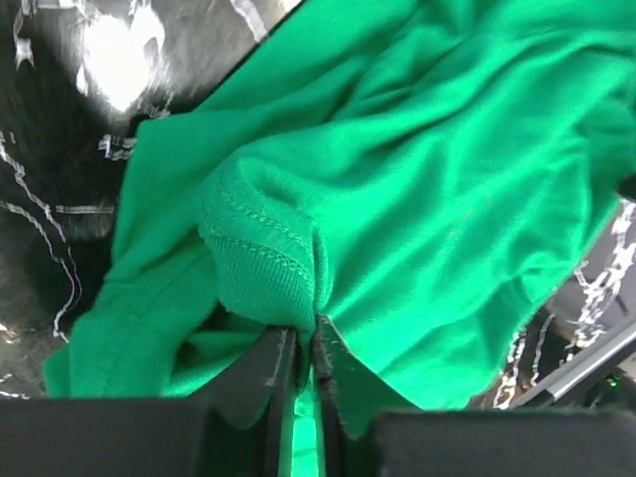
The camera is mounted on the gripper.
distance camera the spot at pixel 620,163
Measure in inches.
It's 10.7 inches away.
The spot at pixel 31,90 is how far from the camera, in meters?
Close to 0.135 meters.
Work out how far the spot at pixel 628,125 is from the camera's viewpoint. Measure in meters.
0.266 meters from the camera.
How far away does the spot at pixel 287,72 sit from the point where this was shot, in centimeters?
Estimated at 17.2 centimeters.
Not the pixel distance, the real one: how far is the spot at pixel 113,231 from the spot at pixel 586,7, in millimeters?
Looks like 239 millimeters.
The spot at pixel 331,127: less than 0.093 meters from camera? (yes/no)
No.
